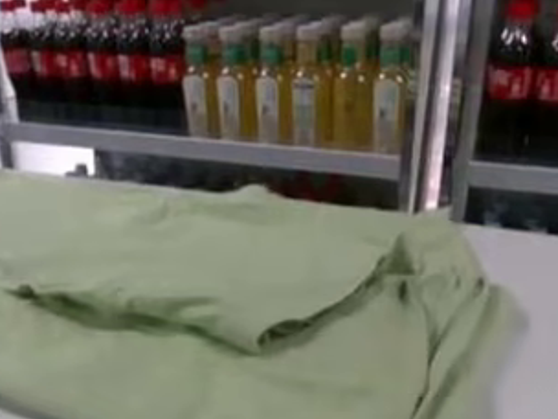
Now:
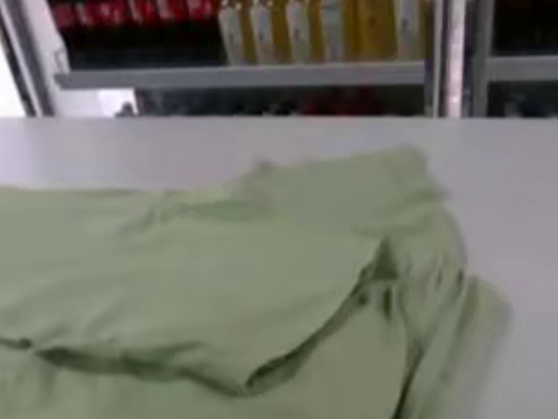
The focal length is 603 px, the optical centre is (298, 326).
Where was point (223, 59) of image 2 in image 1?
[183, 128]
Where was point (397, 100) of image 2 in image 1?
[369, 194]
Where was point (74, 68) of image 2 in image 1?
[23, 119]
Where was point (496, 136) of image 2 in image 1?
[476, 250]
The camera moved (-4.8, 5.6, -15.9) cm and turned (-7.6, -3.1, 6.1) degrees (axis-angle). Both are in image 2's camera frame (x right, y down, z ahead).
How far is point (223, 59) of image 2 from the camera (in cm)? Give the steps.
Match in image 1: (183, 128)
Lens distortion: small
Corrected for the turn = (183, 128) rotated by (7.6, 3.1, -6.1) degrees = (186, 50)
Shift in x = 186 - 223 = -37 px
Pixels from centre = 186 - 298 = -112 px
Depth = (focal length · move right - pixels from centre · move ahead) / shift = (603 · (-4.8) - (-112) · (-15.9)) / (-37) = (-2894.4 - 1780.8) / (-37) = -4675.2 / (-37) = 126.4 cm
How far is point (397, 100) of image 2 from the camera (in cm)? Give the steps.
Match in image 1: (369, 194)
Lens distortion: small
Corrected for the turn = (369, 194) rotated by (7.6, 3.1, -6.1) degrees = (386, 97)
Shift in x = 386 - 397 = -11 px
Pixels from centre = 386 - 298 = 88 px
Depth = (focal length · move right - pixels from centre · move ahead) / shift = (603 · (-4.8) - 88 · (-15.9)) / (-11) = (-2894.4 - (-1399.2)) / (-11) = -1495.2 / (-11) = 135.9 cm
